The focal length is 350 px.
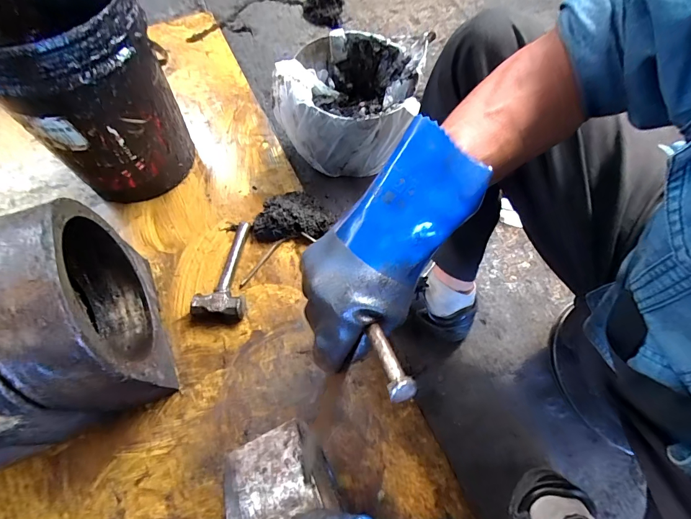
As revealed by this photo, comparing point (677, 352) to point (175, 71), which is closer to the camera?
point (677, 352)

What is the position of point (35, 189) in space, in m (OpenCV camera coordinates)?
(-0.738, -0.168, 0.845)

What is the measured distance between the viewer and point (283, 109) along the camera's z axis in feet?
2.531

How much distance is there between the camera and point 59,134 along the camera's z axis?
636mm

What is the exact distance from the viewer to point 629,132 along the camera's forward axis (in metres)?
0.388

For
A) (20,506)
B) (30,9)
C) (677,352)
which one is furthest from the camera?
(30,9)

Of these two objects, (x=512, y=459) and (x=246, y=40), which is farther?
(x=246, y=40)

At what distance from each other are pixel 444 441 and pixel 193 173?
2.626 ft

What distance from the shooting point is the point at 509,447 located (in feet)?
2.052

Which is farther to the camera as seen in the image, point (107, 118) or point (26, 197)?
point (26, 197)

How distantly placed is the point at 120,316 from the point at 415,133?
64.9 centimetres

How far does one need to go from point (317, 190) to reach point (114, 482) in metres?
0.674

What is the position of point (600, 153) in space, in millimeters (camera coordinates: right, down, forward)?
(289, -121, 402)

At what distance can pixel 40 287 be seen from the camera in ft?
1.362

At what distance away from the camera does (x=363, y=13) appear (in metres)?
1.167

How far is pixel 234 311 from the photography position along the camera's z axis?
685mm

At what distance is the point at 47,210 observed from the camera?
468 mm

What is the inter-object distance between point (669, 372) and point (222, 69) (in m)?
1.176

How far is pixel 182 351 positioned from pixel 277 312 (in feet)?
0.635

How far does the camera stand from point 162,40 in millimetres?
1100

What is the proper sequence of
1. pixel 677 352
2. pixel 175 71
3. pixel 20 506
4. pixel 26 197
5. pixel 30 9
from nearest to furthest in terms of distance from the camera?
pixel 677 352
pixel 20 506
pixel 30 9
pixel 26 197
pixel 175 71

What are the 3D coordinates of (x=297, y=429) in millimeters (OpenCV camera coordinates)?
(-61, 216, 450)

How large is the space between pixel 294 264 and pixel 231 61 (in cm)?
72.5
